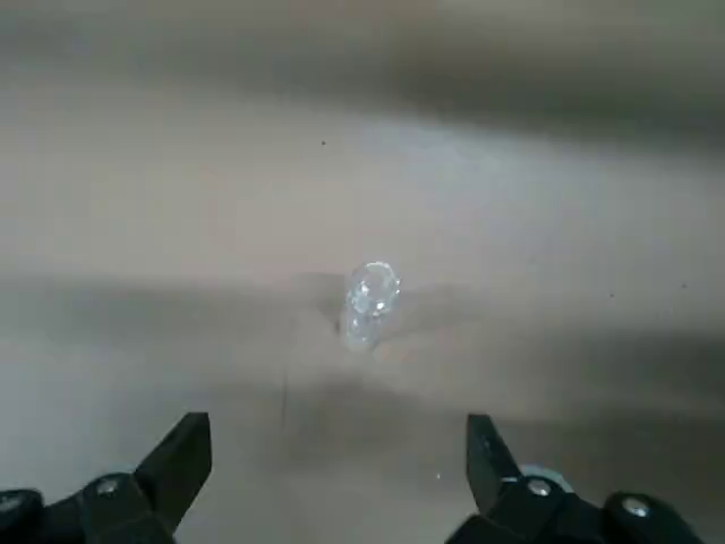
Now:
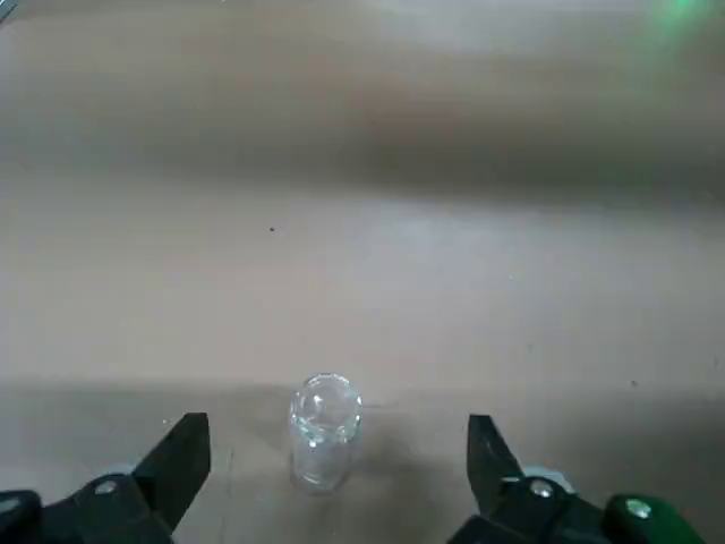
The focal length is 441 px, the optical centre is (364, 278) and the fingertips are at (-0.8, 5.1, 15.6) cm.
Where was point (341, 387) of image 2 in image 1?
[386, 271]
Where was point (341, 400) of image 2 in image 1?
[384, 281]
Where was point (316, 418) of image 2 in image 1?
[361, 296]
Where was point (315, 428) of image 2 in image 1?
[359, 304]
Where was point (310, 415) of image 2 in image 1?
[357, 294]
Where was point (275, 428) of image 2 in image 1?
[325, 304]
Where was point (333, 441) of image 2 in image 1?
[376, 311]
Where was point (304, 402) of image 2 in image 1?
[356, 281]
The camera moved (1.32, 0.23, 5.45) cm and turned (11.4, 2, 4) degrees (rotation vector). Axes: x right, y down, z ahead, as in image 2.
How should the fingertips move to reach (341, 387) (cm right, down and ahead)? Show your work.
Same point in image 1: (386, 271)
Lens distortion: small
With the camera's turn undone = (386, 271) rotated by (-11.4, -2, -4) degrees = (373, 359)
Parallax in x = 373 - 341 = 32 px
Pixels from centre = 373 - 364 = 9 px
Depth = (focal length × move right - pixels from centre × move ahead) / parallax = (441 × 1.32 - 9 × 5.45) / 32 = (582.12 - 49.05) / 32 = 533.07 / 32 = 16.7 cm
Right of the camera = (x - centre x) × depth / focal length = (341 - 364) × 16.7 / 441 = -0.9 cm
Down from the camera = (y - centre y) × depth / focal length = (387 - 278) × 16.7 / 441 = 4.1 cm
Offset = (right, down, depth) - fingertips = (-0.9, 4.1, 16.7) - (-0.8, 5.1, 15.6) = (-0.1, -1.0, 1.1) cm
Between the fingers? maybe
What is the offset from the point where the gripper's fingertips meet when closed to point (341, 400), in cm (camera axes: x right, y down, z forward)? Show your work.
Same point in image 1: (384, 281)
Lens distortion: small
With the camera's turn undone = (384, 281) rotated by (-11.4, -2, -4) degrees = (372, 369)
Parallax in x = 372 - 341 = 31 px
Pixels from centre = 372 - 364 = 8 px
Depth = (focal length × move right - pixels from centre × move ahead) / parallax = (441 × 1.32 - 8 × 5.45) / 31 = (582.12 - 43.6) / 31 = 538.52 / 31 = 17.4 cm
Right of the camera = (x - centre x) × depth / focal length = (341 - 364) × 17.4 / 441 = -0.9 cm
Down from the camera = (y - centre y) × depth / focal length = (400 - 278) × 17.4 / 441 = 4.8 cm
Offset = (right, down, depth) - fingertips = (-0.9, 4.8, 17.4) - (-0.8, 5.1, 15.6) = (-0.1, -0.3, 1.8) cm
Between the fingers? no
